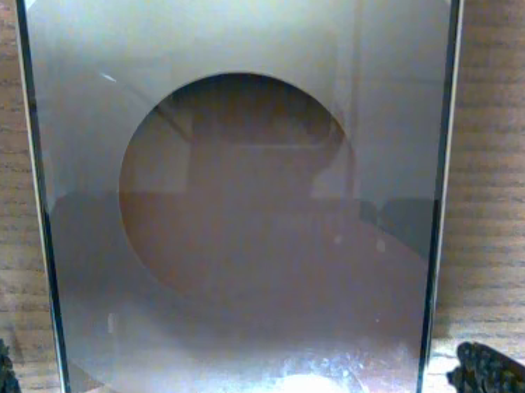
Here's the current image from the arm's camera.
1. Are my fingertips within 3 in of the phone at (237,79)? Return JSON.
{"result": true}
